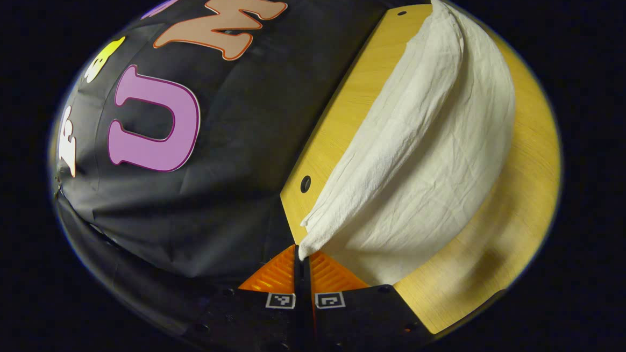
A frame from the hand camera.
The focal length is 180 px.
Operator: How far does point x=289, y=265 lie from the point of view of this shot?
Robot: Close to 9.9 cm.
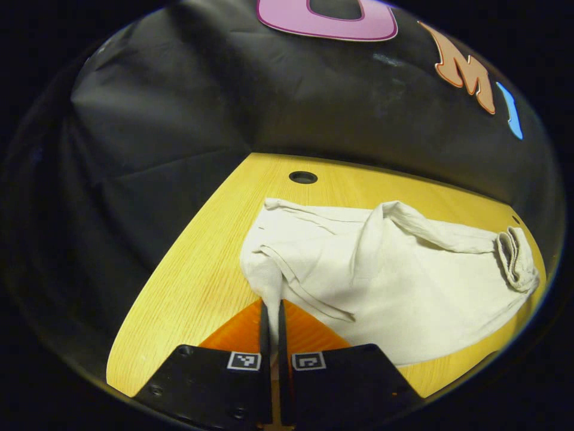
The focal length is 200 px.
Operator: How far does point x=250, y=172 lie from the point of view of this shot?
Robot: Close to 39.1 cm.
